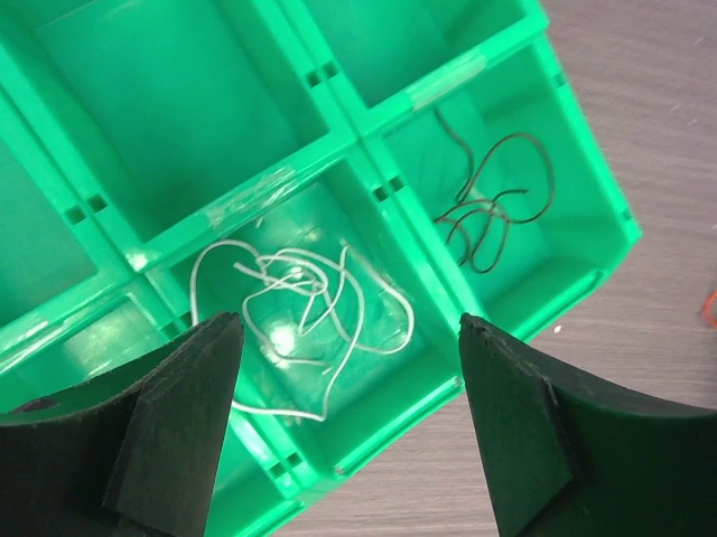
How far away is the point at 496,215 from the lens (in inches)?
12.43

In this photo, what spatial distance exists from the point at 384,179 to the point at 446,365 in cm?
13.5

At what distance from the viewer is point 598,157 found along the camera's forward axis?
249mm

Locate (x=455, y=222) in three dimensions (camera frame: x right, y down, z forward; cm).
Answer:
(6.8, -3.5, 31.1)

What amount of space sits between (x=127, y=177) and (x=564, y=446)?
0.258m

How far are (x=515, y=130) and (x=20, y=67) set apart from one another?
26.6 cm

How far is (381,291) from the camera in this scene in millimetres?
304

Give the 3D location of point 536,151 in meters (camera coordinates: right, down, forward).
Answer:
(0.114, -0.077, 0.282)

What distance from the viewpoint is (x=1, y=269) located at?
0.819ft

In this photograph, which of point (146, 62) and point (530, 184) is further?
point (530, 184)

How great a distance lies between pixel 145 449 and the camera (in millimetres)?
81

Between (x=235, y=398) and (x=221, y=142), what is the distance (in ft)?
0.513

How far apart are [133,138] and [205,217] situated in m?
0.108

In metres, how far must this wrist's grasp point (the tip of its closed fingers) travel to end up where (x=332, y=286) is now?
0.147

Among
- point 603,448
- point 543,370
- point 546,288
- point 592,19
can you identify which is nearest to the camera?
point 603,448

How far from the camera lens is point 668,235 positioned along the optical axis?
36.1cm

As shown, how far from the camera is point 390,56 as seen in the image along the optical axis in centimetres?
29.1

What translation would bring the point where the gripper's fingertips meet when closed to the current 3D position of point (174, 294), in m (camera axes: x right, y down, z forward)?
(-0.083, -0.007, 0.054)

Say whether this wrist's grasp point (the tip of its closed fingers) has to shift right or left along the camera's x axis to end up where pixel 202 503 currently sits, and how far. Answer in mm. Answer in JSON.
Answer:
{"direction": "left", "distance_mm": 36}

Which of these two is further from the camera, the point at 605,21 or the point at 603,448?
the point at 605,21

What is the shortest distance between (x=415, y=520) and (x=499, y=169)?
26.8 centimetres

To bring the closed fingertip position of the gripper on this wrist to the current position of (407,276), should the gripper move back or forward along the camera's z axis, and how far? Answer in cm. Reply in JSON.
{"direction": "forward", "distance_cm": 10.1}

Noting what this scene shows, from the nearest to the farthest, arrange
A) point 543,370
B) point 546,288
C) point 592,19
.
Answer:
point 543,370 → point 546,288 → point 592,19

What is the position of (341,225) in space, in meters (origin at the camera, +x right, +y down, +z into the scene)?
(-0.012, -0.030, 0.293)

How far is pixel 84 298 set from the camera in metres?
0.188

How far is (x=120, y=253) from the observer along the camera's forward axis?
0.627 feet
